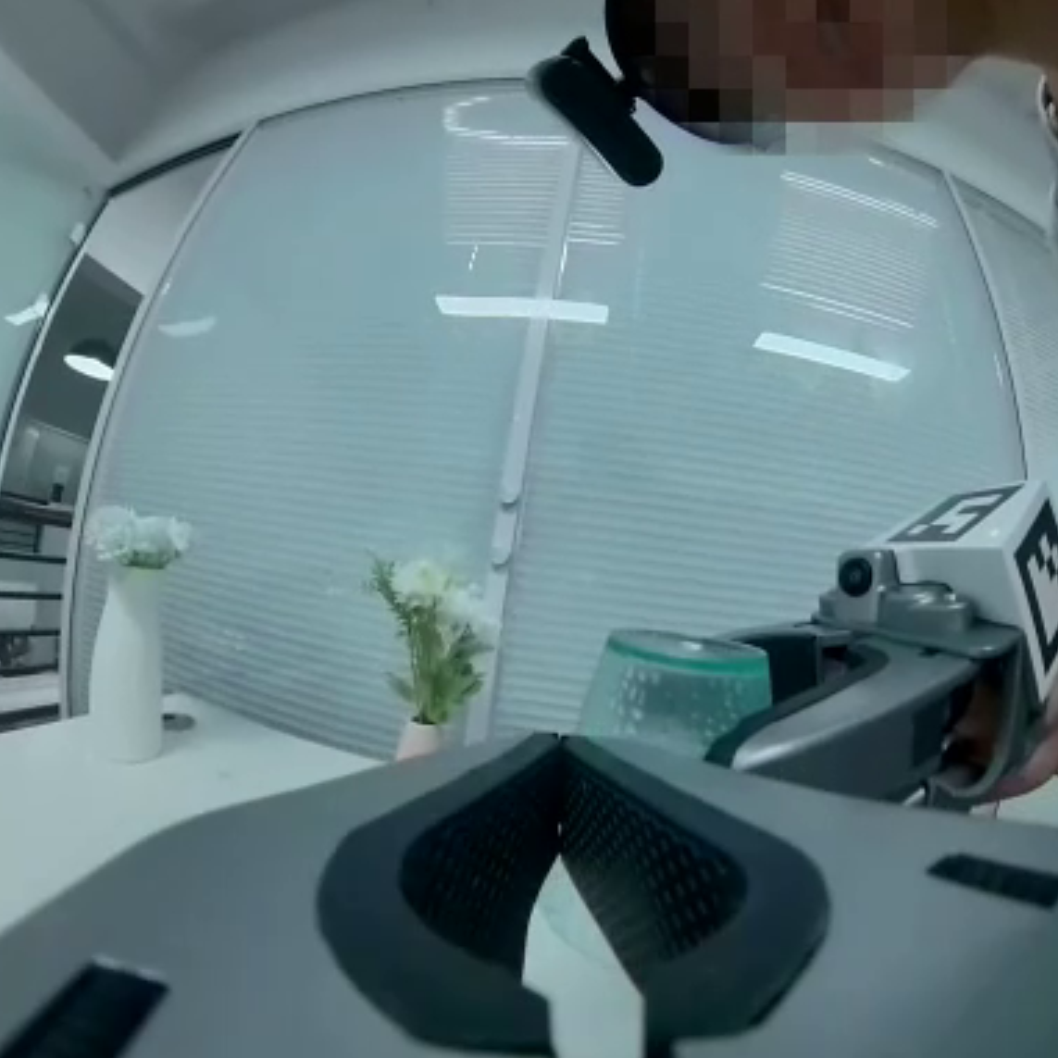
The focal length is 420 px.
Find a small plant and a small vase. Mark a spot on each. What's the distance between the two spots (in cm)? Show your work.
Small plant: pixel (437, 615), depth ~ 46.5 cm
Small vase: pixel (420, 737), depth ~ 41.7 cm
Offset in the image plane ~ 12.8 cm
Depth offset = 46.5 - 41.7 = 4.8 cm
Distance = sqrt(offset in the image plane**2 + depth offset**2) = sqrt(12.8**2 + 4.8**2) = 13.7 cm
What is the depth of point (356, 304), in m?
0.729
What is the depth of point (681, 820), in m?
0.062
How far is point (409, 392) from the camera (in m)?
0.700
